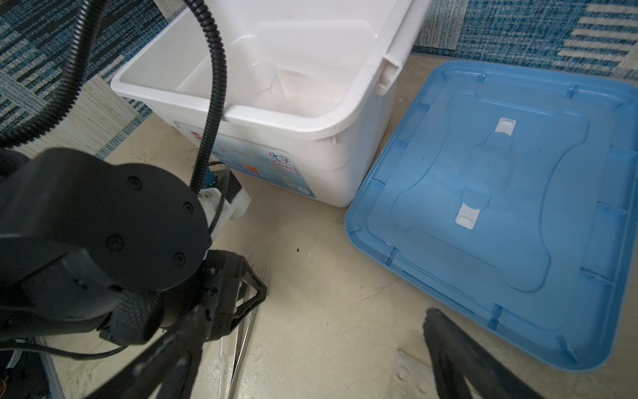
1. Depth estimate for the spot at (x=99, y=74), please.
20.6 inches
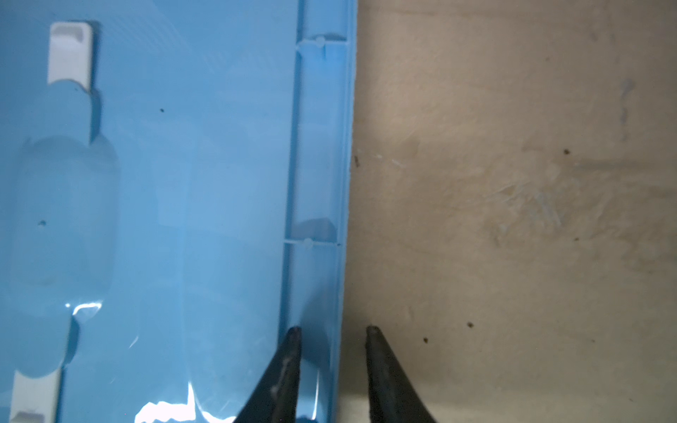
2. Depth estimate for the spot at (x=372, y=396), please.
3.4 inches
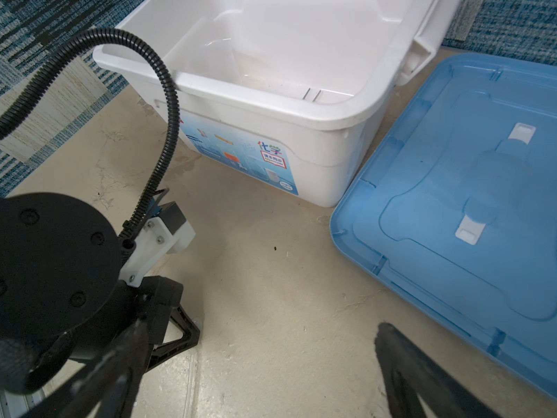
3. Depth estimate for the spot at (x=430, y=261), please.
10.0 inches
